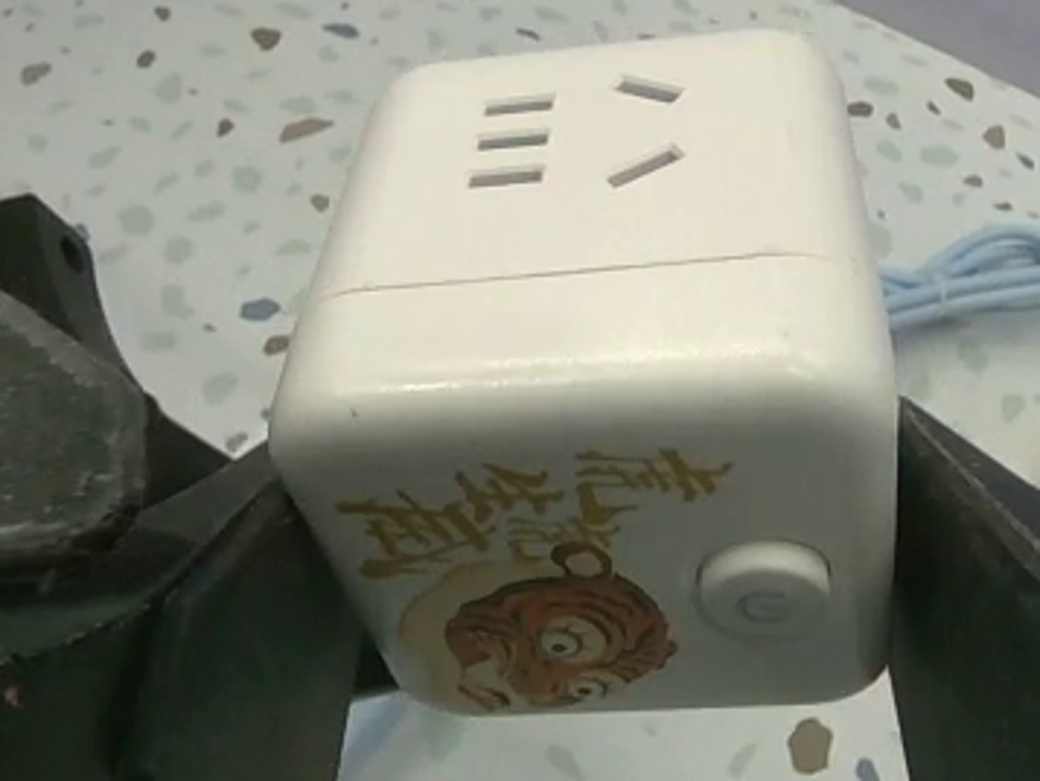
Question: Is pulling the round power button at column 761, row 587 to the right in the photo a way to move it away from the white power strip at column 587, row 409?
A) yes
B) no
Answer: A

Question: Sweeping a vertical line from the image's left edge toward its right, would it reach the round power button at column 761, row 587 before the white power strip?
A) no
B) yes
Answer: A

